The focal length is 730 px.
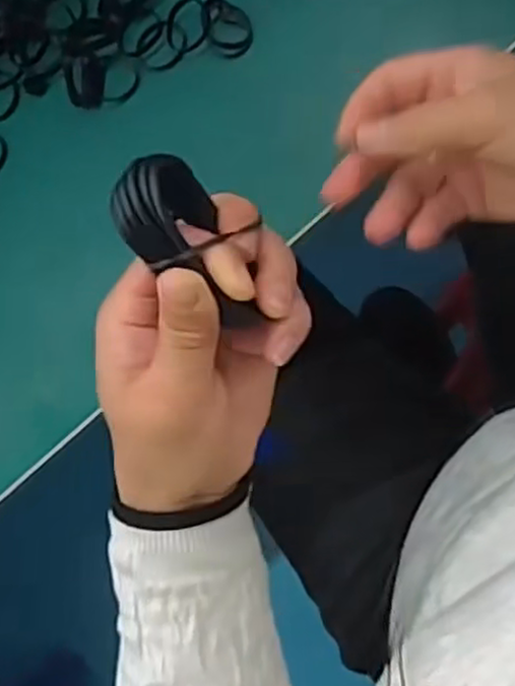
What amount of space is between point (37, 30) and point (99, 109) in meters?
0.053

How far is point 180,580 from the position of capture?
1.000ft

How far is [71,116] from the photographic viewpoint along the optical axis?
38.4 cm

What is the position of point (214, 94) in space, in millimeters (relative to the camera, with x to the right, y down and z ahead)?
(-22, -130, 371)

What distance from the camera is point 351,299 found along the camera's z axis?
0.987 metres

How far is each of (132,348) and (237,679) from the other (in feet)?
0.495

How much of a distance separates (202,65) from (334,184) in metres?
0.109

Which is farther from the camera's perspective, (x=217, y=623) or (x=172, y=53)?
(x=172, y=53)

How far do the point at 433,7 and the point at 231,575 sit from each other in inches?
11.13

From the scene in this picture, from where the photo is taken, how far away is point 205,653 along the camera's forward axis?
12.24 inches

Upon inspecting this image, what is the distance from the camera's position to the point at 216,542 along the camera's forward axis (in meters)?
0.311

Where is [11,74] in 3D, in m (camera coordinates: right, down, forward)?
(-0.133, -0.145, 0.384)

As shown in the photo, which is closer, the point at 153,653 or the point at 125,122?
the point at 153,653

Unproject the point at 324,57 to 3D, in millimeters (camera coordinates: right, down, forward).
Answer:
(34, -146, 359)

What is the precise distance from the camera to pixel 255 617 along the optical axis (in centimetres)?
32.7

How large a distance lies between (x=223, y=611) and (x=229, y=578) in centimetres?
1.3

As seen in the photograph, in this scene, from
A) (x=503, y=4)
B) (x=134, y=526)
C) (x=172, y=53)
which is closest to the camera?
(x=134, y=526)

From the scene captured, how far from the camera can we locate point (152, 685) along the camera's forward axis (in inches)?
12.45

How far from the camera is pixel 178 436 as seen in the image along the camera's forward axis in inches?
10.55

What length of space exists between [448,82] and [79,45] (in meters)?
0.193

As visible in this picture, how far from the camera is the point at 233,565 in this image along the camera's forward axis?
1.041 feet

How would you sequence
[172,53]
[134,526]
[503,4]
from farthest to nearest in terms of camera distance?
[172,53], [503,4], [134,526]

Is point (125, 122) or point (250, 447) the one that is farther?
point (125, 122)
